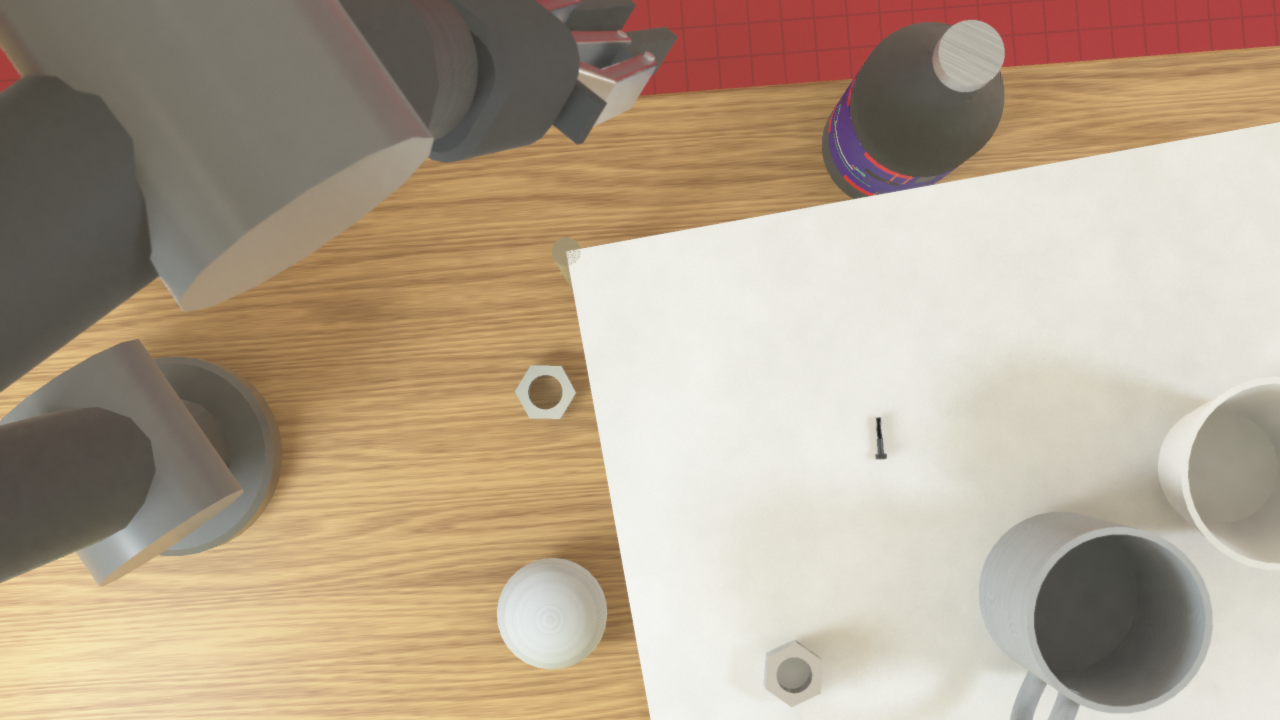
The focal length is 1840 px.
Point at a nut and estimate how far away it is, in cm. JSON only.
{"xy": [526, 397], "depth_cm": 111.5}
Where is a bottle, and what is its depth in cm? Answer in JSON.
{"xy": [916, 108], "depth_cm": 90.7}
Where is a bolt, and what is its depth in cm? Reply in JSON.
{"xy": [879, 441], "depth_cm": 85.9}
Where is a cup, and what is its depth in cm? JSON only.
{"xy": [1230, 471], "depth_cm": 85.9}
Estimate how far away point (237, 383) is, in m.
1.100
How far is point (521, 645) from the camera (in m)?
1.073
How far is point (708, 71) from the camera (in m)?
1.907
